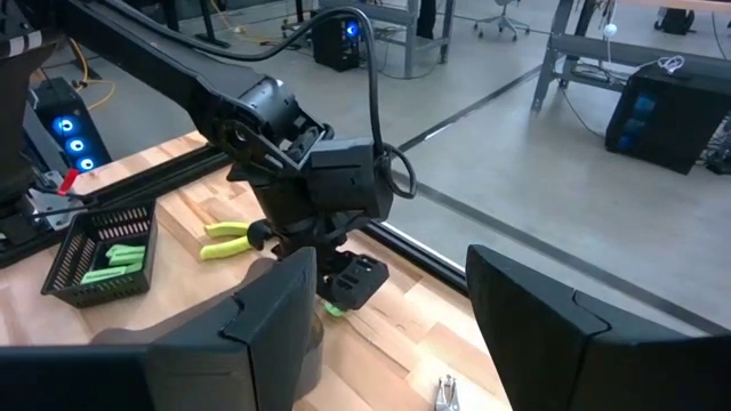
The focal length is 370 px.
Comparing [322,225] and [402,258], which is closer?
[322,225]

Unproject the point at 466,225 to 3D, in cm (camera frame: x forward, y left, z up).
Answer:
(181.3, -50.1, -10.9)

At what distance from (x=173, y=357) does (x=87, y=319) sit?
544 mm

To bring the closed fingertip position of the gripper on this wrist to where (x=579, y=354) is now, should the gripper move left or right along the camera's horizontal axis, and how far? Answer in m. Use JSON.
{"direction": "right", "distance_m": 0.027}

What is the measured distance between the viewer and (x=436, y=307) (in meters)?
0.466

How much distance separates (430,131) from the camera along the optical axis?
255.0 centimetres

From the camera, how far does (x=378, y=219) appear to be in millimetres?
337

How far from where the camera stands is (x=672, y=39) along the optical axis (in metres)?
3.356

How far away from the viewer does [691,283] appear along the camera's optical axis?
150.6 cm

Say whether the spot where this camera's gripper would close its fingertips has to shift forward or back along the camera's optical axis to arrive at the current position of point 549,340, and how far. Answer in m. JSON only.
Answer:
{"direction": "back", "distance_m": 0.038}

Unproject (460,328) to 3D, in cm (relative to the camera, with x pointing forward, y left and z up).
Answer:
(44.2, -11.6, -14.9)

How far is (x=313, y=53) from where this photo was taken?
11.821 feet

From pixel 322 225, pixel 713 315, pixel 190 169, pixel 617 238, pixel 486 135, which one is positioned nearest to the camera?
pixel 322 225

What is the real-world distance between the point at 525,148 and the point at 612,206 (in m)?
0.632

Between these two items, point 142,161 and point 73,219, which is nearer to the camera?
point 73,219

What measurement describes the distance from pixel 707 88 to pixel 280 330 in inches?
101.33

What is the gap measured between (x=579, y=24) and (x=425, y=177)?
1.809 metres

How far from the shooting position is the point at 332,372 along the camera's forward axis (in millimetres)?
402

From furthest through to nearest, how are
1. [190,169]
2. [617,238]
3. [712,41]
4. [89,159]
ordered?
[712,41]
[89,159]
[617,238]
[190,169]

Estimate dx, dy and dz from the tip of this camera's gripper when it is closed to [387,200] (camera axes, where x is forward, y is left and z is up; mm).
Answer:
(235, -12, 21)

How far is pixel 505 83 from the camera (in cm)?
319.8

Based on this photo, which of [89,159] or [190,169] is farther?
[89,159]

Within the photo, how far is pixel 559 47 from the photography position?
2457 mm

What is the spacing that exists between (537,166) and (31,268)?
2.288 m

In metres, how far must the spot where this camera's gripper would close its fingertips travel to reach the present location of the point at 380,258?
0.427

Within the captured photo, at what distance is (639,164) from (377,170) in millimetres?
2490

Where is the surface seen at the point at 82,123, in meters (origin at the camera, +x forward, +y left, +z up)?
(1.949, 1.483, 0.418)
